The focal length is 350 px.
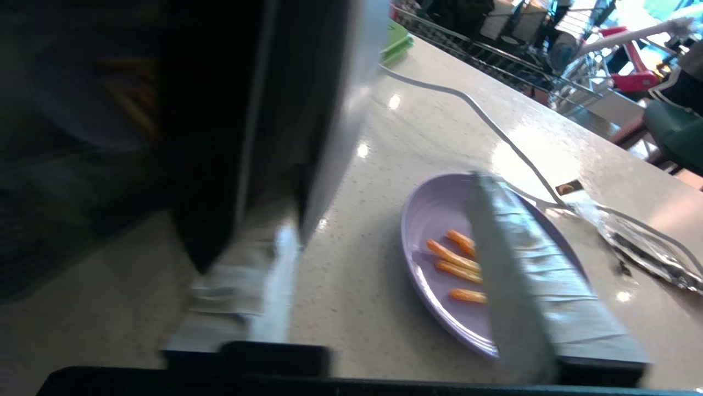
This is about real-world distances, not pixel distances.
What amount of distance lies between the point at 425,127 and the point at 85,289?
0.378 meters

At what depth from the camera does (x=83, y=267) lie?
0.764ft

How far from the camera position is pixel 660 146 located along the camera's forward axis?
1650 millimetres

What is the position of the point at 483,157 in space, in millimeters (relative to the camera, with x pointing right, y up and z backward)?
(167, 54, -451)

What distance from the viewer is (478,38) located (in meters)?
0.947

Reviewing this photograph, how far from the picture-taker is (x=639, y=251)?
426mm

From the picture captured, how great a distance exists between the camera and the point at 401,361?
26.4 centimetres

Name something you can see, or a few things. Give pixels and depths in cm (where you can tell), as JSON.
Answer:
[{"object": "white cable", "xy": [478, 110]}, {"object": "foil wrapper", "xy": [642, 247], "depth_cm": 43.1}]

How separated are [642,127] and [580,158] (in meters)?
1.687

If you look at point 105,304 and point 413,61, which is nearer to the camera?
point 105,304

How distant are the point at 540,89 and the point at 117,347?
3.511 ft

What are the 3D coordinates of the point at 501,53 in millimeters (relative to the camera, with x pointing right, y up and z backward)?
(398, 390, -937)

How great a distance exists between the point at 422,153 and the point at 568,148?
266 millimetres

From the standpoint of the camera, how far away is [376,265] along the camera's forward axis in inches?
12.10

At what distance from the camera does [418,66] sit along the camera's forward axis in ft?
1.777

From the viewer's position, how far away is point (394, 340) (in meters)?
0.271

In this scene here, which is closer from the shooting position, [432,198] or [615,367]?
[615,367]
